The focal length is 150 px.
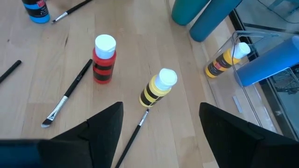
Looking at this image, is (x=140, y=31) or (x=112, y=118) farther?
(x=140, y=31)

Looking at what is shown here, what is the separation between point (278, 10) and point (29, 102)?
3.776 meters

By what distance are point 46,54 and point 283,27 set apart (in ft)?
11.149

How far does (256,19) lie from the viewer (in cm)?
233.3

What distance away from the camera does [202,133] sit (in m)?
0.298

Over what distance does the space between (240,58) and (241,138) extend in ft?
0.918

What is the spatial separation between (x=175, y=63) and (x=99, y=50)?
7.77 inches

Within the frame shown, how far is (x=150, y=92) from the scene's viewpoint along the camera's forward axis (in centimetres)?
23.8

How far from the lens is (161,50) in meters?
0.355

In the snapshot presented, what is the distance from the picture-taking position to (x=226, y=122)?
7.5 cm

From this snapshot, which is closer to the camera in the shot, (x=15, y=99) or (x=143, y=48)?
(x=15, y=99)

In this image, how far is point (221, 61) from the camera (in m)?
0.320

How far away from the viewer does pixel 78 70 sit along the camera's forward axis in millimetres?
275

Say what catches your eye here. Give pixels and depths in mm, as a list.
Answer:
- small yellow-and-black striped plastic bottle (155,88): 223 mm

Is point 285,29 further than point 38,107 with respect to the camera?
Yes

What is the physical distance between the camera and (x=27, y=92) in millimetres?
235

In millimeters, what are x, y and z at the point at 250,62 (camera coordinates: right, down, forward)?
(244, -48, 363)

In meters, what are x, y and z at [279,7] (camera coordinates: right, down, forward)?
(2.365, -1.362, 2.736)
